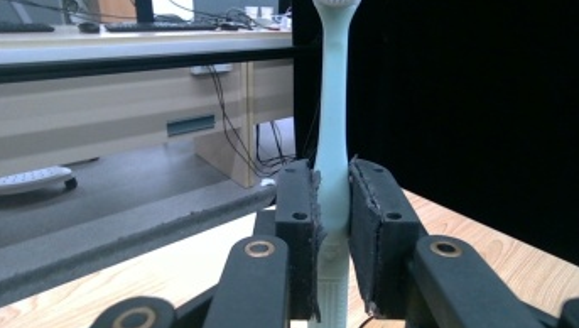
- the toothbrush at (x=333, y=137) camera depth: 10.1 cm.
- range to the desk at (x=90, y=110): 128.1 cm.
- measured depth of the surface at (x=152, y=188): 177.2 cm.
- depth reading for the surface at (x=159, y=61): 106.8 cm.
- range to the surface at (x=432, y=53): 105.6 cm.
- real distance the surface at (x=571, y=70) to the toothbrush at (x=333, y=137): 92.9 cm.
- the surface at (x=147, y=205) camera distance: 162.9 cm.
